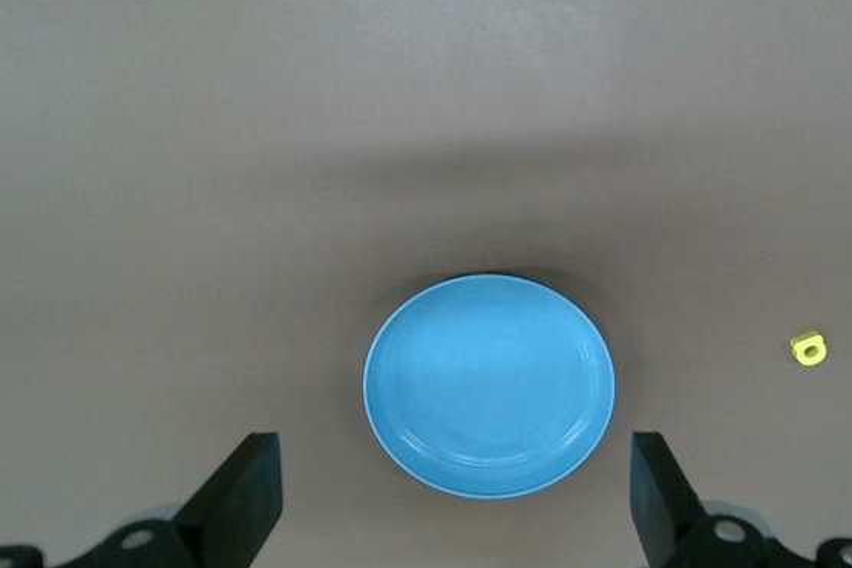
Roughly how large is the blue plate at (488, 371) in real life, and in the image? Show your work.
Real size ≈ 19.7 cm
Edge pixels: (363, 386), (613, 386)
Apparent size = 613 - 363 = 250 px
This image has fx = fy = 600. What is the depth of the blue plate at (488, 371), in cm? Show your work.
Depth = focal length · real size / apparent size = 600 · 19.7 / 250 = 47.3 cm
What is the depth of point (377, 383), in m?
0.47
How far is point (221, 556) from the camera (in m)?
0.12
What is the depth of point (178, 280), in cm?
47.0
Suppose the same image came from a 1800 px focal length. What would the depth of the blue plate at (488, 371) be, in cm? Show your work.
Depth = focal length · real size / apparent size = 1800 · 19.7 / 250 = 141.8 cm
